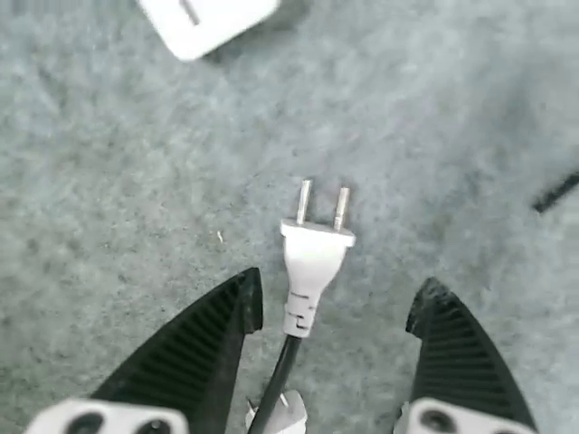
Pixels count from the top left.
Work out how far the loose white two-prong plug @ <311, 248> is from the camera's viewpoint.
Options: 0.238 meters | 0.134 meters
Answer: 0.134 meters
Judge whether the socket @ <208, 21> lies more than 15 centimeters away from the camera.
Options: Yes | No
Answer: No
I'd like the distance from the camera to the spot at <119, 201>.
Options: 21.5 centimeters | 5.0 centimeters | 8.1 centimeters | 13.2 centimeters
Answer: 13.2 centimeters
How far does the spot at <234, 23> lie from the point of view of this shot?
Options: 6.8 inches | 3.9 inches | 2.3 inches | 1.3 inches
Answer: 3.9 inches
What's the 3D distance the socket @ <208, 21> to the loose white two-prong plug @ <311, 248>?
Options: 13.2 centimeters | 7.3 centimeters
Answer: 7.3 centimeters
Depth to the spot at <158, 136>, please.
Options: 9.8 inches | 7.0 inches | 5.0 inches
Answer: 5.0 inches
